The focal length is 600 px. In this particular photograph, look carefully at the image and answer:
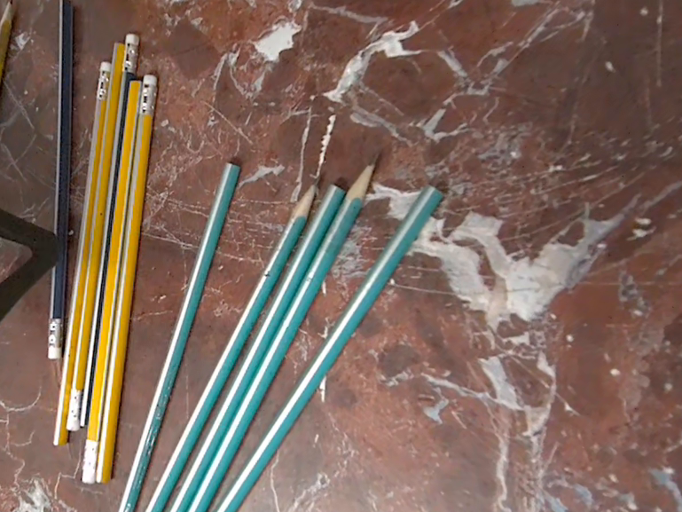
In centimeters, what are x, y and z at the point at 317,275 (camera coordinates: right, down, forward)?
(-1.2, 0.7, 24.9)

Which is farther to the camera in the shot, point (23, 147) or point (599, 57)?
point (23, 147)

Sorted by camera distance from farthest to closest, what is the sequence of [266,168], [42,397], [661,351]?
1. [42,397]
2. [266,168]
3. [661,351]

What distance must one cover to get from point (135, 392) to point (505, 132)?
7.51 inches

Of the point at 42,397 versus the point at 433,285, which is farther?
the point at 42,397

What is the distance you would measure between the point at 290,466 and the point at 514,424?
85 mm

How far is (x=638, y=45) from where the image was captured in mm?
229

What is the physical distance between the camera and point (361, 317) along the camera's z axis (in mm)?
245

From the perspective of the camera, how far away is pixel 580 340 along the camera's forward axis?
228 mm

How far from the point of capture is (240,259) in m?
0.266

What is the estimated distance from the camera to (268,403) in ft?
0.843

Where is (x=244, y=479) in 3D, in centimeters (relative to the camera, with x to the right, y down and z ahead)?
(-4.2, 8.6, 25.3)

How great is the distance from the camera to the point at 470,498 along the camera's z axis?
0.233 m

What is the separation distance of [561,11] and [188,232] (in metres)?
0.167

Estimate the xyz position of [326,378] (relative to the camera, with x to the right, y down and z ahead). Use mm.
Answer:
(-9, 45, 251)

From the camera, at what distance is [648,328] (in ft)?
0.730

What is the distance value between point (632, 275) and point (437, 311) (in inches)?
2.34

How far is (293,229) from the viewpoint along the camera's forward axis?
253mm

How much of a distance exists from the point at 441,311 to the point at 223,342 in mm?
92

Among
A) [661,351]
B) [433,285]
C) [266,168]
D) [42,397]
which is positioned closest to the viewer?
[661,351]

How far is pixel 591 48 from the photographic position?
23.3 cm

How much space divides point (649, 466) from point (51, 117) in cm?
29.9

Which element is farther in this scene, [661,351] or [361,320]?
[361,320]
